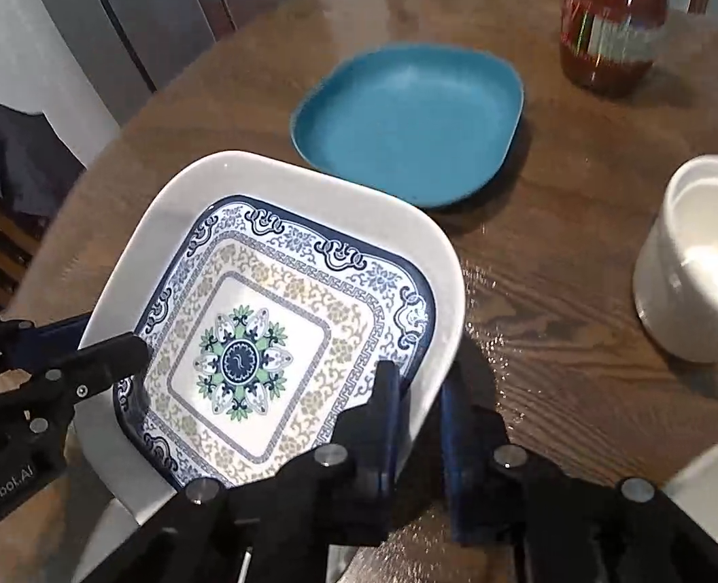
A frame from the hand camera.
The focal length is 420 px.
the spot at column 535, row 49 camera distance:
26.5 cm.
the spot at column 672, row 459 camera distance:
13.4 cm.
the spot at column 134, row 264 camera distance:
16.6 cm.
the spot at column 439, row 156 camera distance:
22.8 cm.
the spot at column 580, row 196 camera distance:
20.1 cm.
